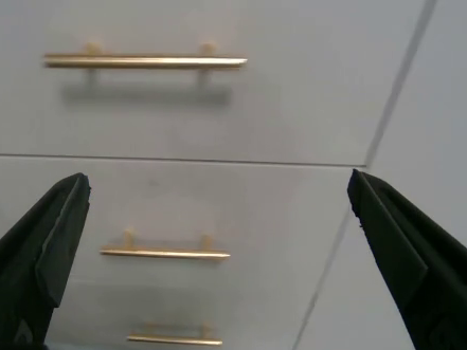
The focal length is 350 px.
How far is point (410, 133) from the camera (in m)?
0.35
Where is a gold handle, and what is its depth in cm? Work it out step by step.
Pixel: (89, 59)
Endpoints: (43, 56), (246, 58)
Apparent size = sqrt((246 - 43)^2 + (58 - 56)^2) = 203 px
True size ≈ 16.5 cm
Distance from the camera = focal length * true size / apparent size = 350 * 16.5 / 203 = 28.4 cm
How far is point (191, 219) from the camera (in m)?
0.44
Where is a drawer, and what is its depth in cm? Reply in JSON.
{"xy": [289, 110], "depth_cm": 33.0}
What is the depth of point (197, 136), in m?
0.35
